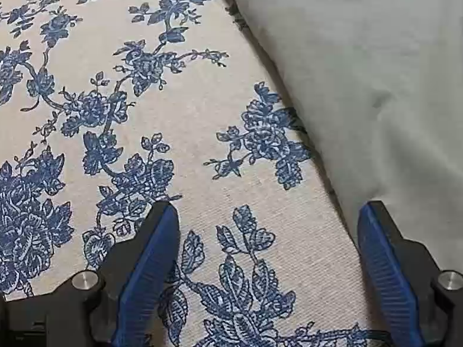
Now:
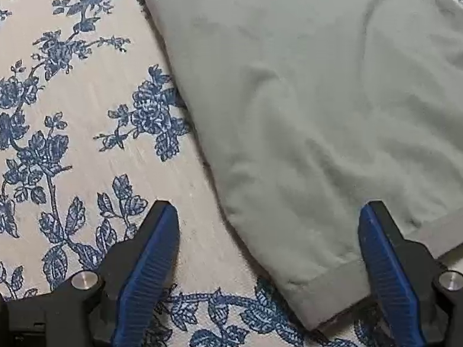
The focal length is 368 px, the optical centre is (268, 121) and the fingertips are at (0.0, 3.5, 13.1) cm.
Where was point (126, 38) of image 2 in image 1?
[222, 52]
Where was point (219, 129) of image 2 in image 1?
[351, 155]
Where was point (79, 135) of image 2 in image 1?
[185, 160]
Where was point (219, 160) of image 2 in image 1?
[353, 190]
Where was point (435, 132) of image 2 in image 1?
out of view
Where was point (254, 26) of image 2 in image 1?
[362, 40]
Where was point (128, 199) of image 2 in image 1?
[252, 232]
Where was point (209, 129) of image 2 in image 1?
[339, 155]
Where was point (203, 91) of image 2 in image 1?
[328, 112]
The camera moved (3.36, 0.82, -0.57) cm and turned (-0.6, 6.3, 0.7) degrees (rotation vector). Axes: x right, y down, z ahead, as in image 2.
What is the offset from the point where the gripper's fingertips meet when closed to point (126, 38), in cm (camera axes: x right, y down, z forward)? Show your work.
In image 1: (222, 52)
Lens distortion: too large to triangulate
Depth ≈ 18.8 cm
Right of the camera ≈ -7.8 cm
Down from the camera ≈ -4.5 cm
Offset = (right, down, depth) − fingertips = (-7.8, -4.5, 18.8) − (0.0, 3.5, 13.1) = (-7.8, -8.0, 5.7) cm
If I closed now, would that point be between the fingertips? no
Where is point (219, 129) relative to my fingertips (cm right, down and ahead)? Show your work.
In image 1: (351, 155)
Lens distortion: small
Without the rotation = (351, 155) rotated by (0.6, -6.3, -0.7) degrees = (310, 150)
Parallax in x = 310 − 219 = 91 px
Pixels from centre = 310 − 268 = 42 px
Depth = (focal length × move right − pixels from centre × move ahead) ÷ parallax = (368 × 3.36 − 42 × (-0.57)) ÷ 91 = (1236.48 − (-23.94)) ÷ 91 = 1260.42 ÷ 91 = 13.9 cm
Right of the camera = (x − centre x) × depth ÷ focal length = (219 − 268) × 13.9 ÷ 368 = -1.9 cm
Down from the camera = (y − centre y) × depth ÷ focal length = (129 − 121) × 13.9 ÷ 368 = 0.3 cm
Offset = (right, down, depth) − fingertips = (-1.9, 0.3, 13.9) − (0.0, 3.5, 13.1) = (-1.9, -3.2, 0.8) cm
If I closed now, would that point be between the fingertips? no
